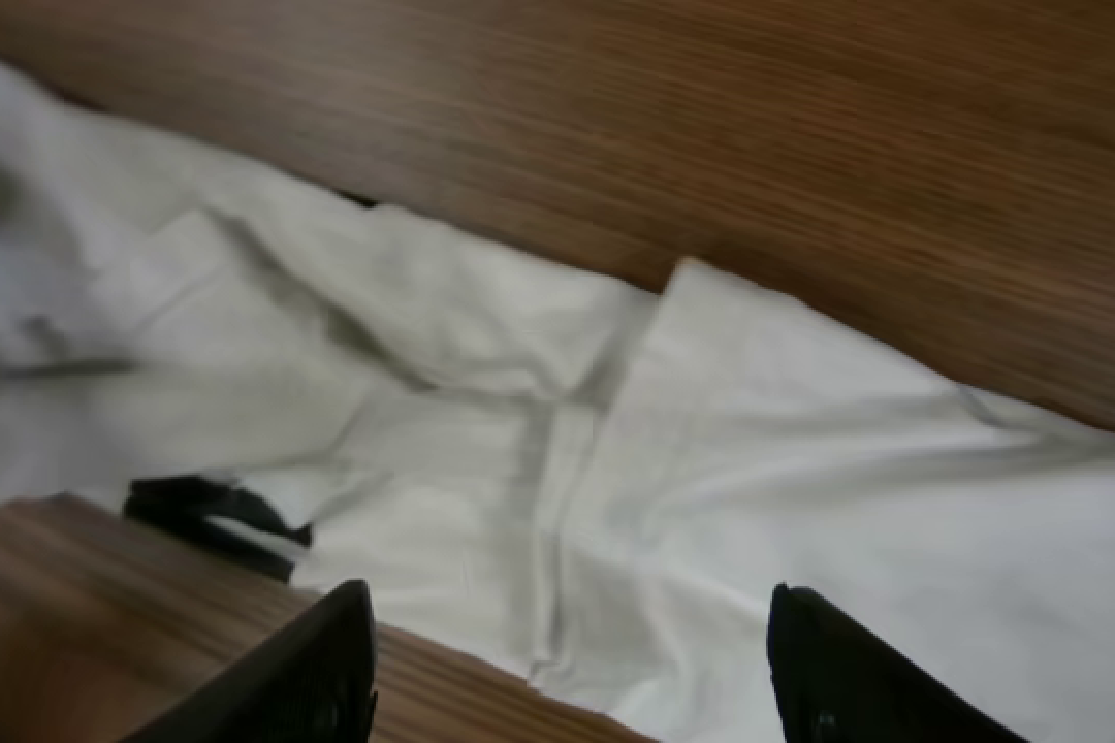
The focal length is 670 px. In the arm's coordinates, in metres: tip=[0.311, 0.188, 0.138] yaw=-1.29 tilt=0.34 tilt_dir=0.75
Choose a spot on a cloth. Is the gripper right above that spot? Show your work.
Cloth: pixel (577, 455)
Spot straight below the gripper: (650, 425)
Offset right in the picture: about -0.026 m
Offset up in the picture: about -0.013 m
Picture right, in the arm's axes = (cos(yaw), sin(yaw)) = (cos(-1.29), sin(-1.29)) = (0.277, -0.961)
Picture up, in the arm's axes = (-sin(yaw), cos(yaw)) = (0.961, 0.277)
Move = offset right * picture right + offset up * picture up = -0.026 * (0.277, -0.961) + (-0.013) * (0.961, 0.277) = (-0.020, 0.021) m
New position = tip + move = (0.311, 0.188) + (-0.020, 0.021) = (0.291, 0.209) m
Distance to move = sqrt((-0.020)^2 + 0.021^2) = 0.029 m
Lined up (within 0.02 m)? 0.029 >= 0.02, so no
